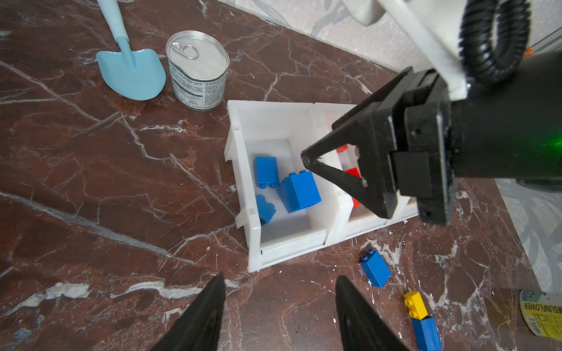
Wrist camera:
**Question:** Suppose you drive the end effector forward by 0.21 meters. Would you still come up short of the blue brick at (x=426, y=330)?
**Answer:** No.

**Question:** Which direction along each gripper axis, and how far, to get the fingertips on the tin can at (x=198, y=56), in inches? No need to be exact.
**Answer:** Left 4 inches / up 4 inches / forward 9 inches.

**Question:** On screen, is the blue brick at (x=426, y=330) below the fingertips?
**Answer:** Yes.

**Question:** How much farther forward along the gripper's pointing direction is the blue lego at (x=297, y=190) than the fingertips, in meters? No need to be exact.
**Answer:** ~0.14 meters.

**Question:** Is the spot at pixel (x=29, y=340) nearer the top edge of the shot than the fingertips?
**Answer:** No.

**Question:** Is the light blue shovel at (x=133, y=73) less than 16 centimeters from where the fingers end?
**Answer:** No.

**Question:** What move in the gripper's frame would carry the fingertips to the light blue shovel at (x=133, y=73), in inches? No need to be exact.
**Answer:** Left 8 inches / up 3 inches / forward 10 inches.

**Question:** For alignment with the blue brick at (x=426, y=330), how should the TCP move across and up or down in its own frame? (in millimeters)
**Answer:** Right 223 millimeters / down 244 millimeters.

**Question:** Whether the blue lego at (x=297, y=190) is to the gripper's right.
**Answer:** Yes.

